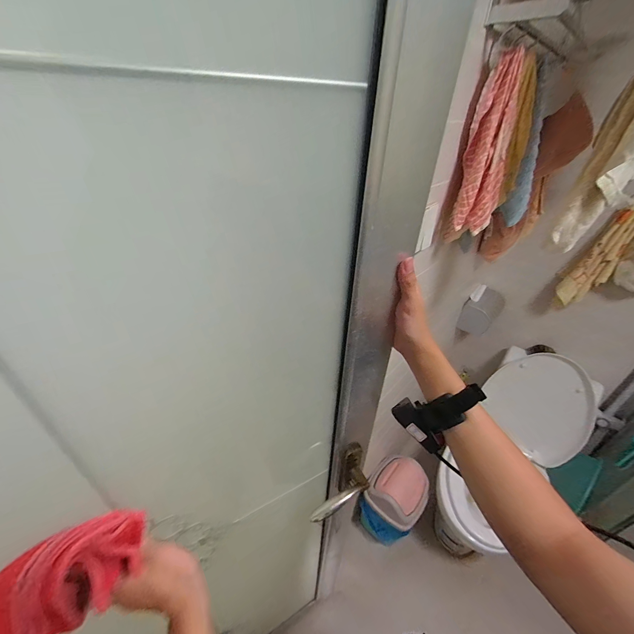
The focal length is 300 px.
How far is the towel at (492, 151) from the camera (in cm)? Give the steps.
Opposite edges: (512, 48), (472, 234)
True size ≈ 35.8 cm
Apparent size = √((512 - 472)² + (234 - 48)²) = 190 px
Depth = focal length × true size / apparent size = 300 × 35.8 / 190 = 56.5 cm
